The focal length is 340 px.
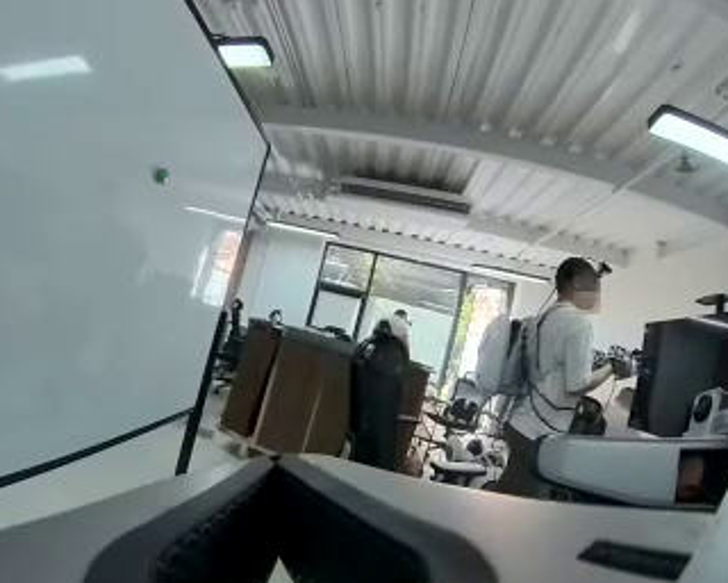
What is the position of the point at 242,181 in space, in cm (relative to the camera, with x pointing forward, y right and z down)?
(93.3, -34.8, -32.8)

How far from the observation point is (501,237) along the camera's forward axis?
14.191 ft

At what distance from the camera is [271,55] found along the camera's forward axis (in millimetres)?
1625

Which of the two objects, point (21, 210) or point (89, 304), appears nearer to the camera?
point (21, 210)

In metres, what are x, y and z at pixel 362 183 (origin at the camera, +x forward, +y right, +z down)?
(3.652, 0.011, -1.165)

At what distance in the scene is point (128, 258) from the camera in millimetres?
522

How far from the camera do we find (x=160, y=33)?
43.8cm

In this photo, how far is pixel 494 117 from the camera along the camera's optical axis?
98.25 inches

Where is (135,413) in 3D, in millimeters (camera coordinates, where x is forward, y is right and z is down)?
(639, -501, 285)

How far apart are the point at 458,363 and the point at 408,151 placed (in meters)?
2.80

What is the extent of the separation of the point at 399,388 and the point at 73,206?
120.6cm

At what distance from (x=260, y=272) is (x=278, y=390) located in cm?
277.0

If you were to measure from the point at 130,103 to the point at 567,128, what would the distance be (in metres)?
2.97

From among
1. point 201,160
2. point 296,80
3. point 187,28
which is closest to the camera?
point 187,28

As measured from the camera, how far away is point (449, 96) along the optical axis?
2.36 metres

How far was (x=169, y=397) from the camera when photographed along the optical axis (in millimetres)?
782

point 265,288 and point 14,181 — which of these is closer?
point 14,181

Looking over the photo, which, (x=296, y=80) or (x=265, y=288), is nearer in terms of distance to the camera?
(x=296, y=80)

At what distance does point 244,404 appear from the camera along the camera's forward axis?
7.882 feet

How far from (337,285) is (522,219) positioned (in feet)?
8.24

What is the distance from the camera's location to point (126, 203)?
0.48m

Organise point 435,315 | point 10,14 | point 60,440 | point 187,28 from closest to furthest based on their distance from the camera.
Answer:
point 10,14
point 60,440
point 187,28
point 435,315

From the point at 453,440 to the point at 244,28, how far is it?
13.591 ft
